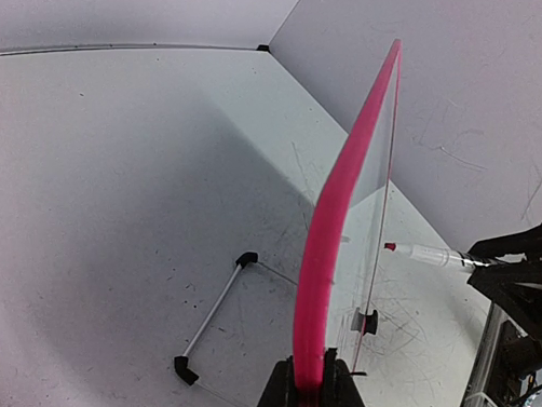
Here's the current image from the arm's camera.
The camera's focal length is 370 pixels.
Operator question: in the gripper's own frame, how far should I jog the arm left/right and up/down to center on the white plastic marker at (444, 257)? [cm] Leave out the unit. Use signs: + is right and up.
(6.7, -2.4)
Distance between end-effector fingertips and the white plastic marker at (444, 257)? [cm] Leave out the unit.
11.1
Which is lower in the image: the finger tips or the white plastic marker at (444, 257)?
the finger tips
